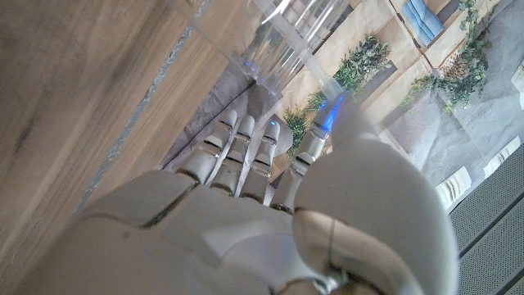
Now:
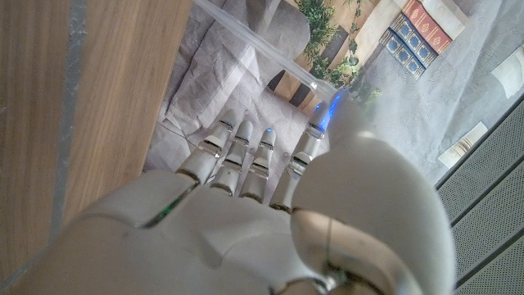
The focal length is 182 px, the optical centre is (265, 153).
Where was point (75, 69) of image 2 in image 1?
[101, 174]
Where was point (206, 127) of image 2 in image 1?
hidden
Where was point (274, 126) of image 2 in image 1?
hidden
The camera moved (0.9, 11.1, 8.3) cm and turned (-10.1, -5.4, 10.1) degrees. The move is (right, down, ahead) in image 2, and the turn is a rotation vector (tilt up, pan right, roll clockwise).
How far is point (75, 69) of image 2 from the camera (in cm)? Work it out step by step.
In image 1: (101, 174)
Lens distortion: small, but non-square pixels can throw off triangulation
Estimated depth ≈ 21.6 cm
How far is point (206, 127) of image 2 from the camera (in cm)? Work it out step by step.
In image 1: hidden, so can't triangulate
Estimated depth ≈ 50.2 cm
